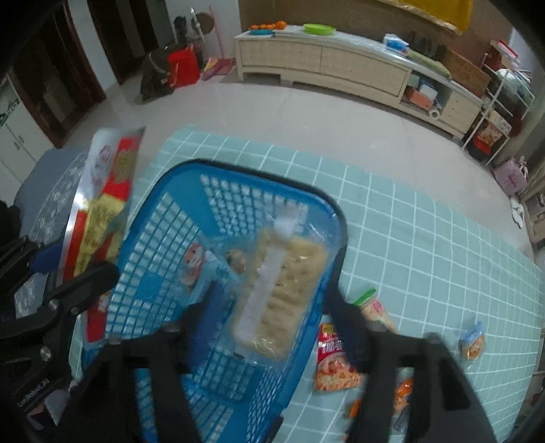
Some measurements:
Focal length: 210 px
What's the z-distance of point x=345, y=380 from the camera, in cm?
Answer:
The depth is 17.4 centimeters.
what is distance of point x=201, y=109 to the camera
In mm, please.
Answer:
1046 millimeters, roughly.
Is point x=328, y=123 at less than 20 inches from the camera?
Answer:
No
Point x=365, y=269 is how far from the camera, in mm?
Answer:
The camera is 241 millimeters from point x=365, y=269.
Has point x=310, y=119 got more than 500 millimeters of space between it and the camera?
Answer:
Yes
